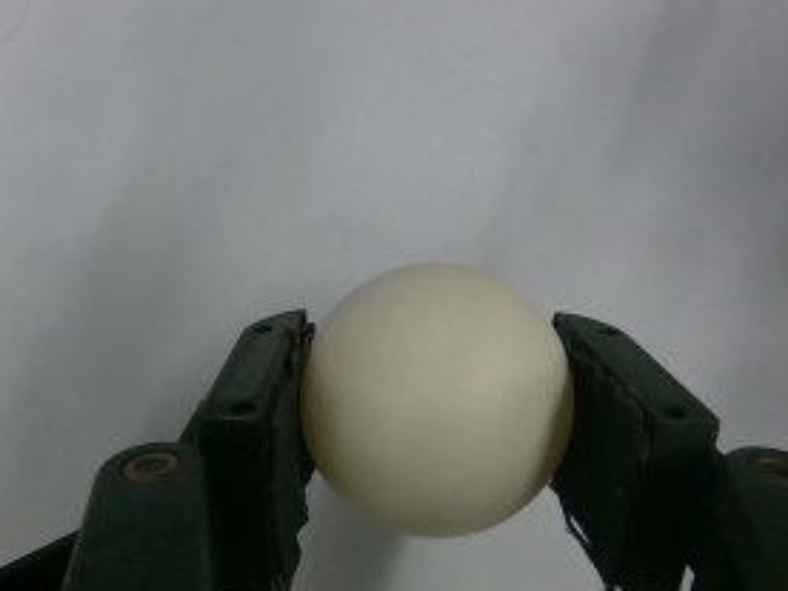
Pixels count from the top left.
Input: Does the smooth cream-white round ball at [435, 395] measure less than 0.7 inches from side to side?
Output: no
